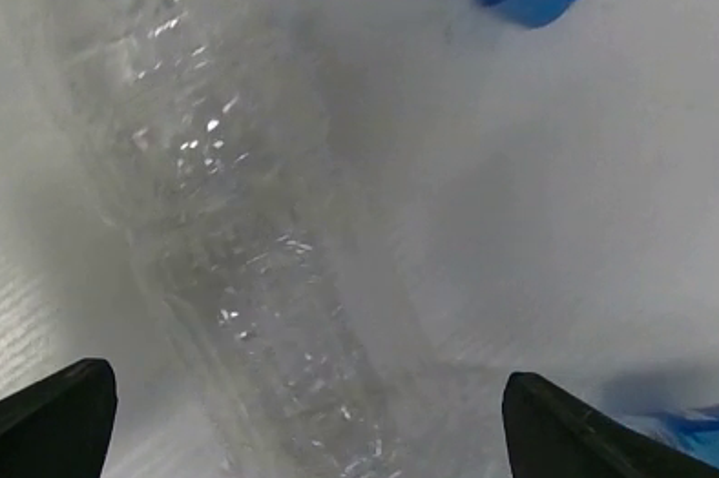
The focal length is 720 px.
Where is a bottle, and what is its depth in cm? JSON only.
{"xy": [148, 11], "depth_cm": 20.4}
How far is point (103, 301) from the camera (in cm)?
21.1
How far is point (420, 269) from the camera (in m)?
0.233
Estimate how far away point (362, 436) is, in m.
0.234
